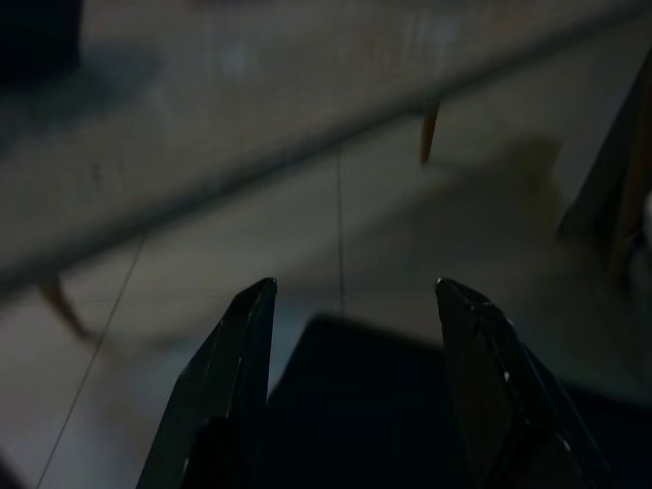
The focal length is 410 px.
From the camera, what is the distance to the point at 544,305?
913 millimetres

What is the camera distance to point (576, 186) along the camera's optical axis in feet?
3.239

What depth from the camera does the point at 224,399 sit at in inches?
2.62

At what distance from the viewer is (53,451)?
0.763 metres

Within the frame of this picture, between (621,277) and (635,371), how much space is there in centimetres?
21.7

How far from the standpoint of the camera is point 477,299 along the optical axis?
100mm

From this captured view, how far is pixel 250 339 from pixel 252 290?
0.168 ft

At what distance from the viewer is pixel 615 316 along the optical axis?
88.4cm

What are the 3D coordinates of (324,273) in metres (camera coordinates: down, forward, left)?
(0.076, 1.006, 0.004)

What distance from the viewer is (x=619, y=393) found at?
0.793 m

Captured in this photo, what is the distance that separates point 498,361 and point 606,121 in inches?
41.10

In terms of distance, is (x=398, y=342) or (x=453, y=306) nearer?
(x=453, y=306)

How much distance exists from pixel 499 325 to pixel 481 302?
12mm

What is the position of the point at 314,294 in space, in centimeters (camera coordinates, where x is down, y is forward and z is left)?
(12.3, 96.5, 2.8)

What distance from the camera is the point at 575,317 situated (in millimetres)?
889

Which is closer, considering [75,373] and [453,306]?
[453,306]

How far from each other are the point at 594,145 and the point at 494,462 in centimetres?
106.7

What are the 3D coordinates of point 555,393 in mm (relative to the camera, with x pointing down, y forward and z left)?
(26, 68, -39)

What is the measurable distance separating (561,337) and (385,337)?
1.237 ft

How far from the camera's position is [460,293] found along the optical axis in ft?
0.327

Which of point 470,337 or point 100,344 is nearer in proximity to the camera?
point 470,337
